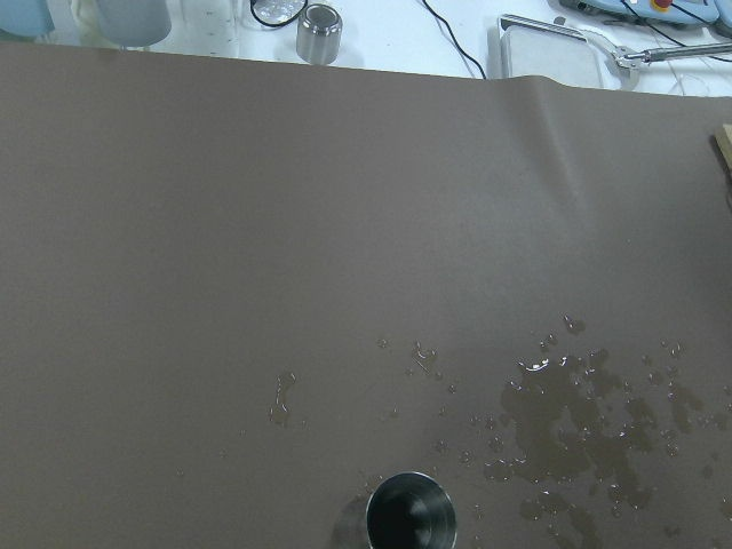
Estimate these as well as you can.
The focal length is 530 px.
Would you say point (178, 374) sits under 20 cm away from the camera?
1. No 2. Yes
1. No
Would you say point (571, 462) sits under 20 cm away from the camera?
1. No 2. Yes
1. No
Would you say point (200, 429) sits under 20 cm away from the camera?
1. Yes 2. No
2. No
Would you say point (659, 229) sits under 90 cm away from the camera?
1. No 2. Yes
2. Yes
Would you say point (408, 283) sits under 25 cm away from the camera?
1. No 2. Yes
1. No
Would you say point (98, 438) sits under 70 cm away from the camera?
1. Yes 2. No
1. Yes
